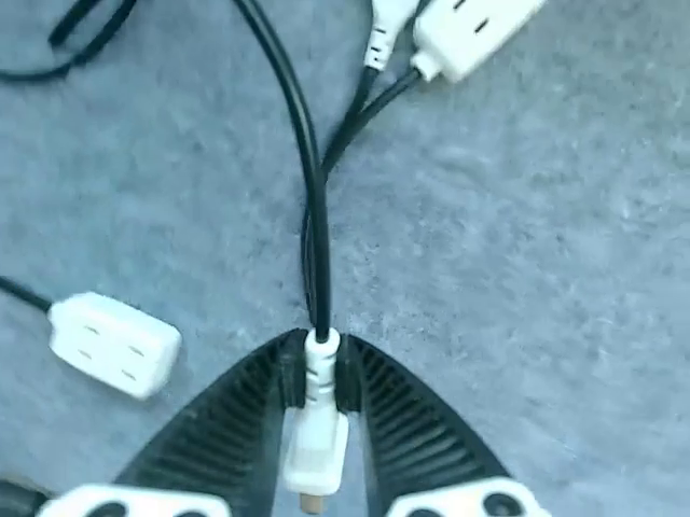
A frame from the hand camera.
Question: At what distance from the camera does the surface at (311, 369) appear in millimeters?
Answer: 121 mm.

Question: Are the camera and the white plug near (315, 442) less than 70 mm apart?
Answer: No.

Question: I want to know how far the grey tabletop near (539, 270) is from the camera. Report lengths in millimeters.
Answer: 218 mm.

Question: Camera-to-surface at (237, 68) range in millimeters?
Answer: 211 mm.

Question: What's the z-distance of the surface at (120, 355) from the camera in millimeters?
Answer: 216 mm.

